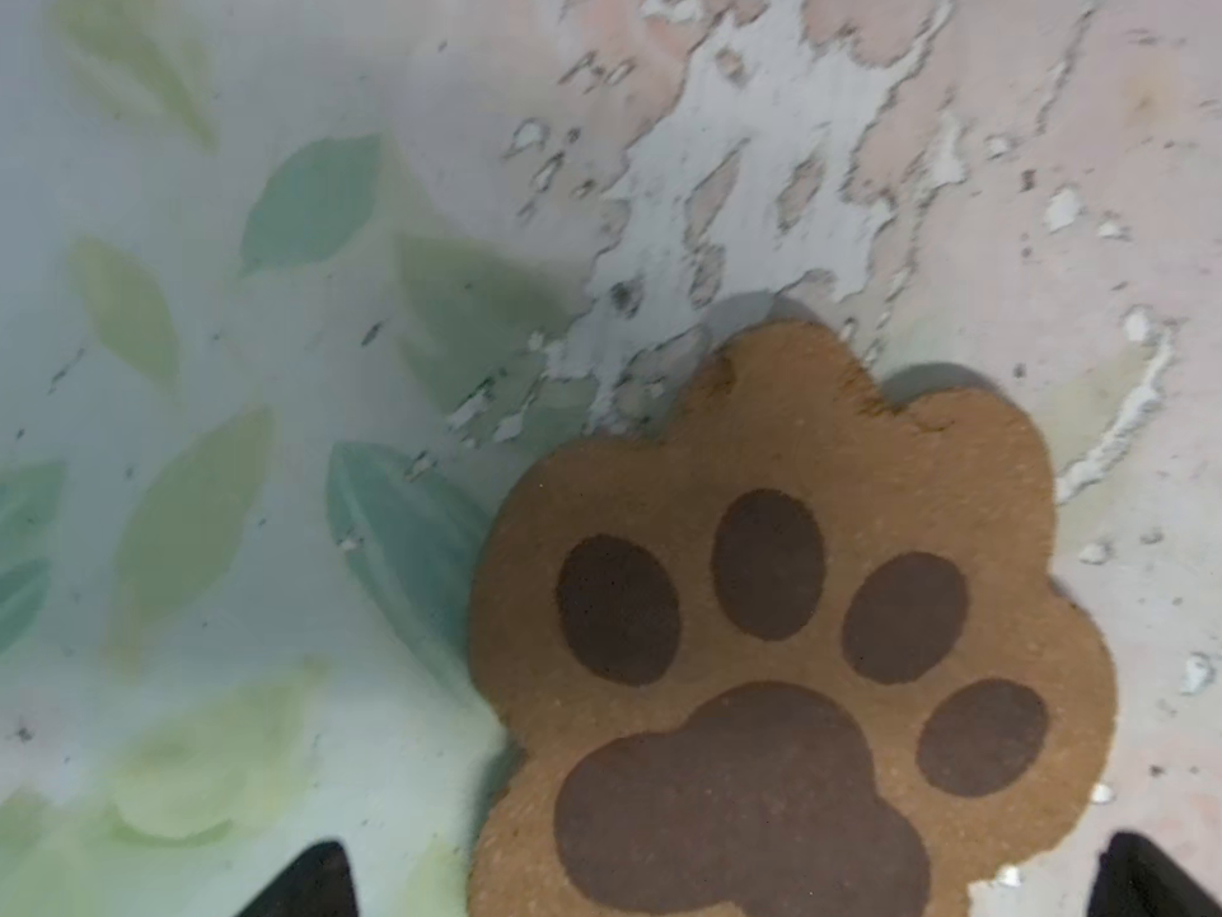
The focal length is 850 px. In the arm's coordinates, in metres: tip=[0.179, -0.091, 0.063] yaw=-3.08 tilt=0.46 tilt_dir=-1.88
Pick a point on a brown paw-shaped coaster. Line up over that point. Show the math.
Brown paw-shaped coaster: pixel (790, 668)
Going straight down, the gripper lands at: (655, 689)
Gap right in the picture ≈ 0.023 m
Gap up in the picture ≈ 0.002 m
Picture right, in the arm's axes = (cos(yaw), sin(yaw)) = (cos(-3.08), sin(-3.08)) = (-0.998, -0.062)
Picture up, in the arm's axes = (-sin(yaw), cos(yaw)) = (0.062, -0.998)
Move = gap right * picture right + gap up * picture up = 0.023 * (-0.998, -0.062) + 0.002 * (0.062, -0.998) = (-0.023, -0.003) m
New position = tip + move = (0.179, -0.091) + (-0.023, -0.003) = (0.156, -0.094) m
Length of the move = sqrt((-0.023)^2 + (-0.003)^2) = 0.023 m
Lined up already (within 0.02 m)? 0.023 >= 0.02, so no
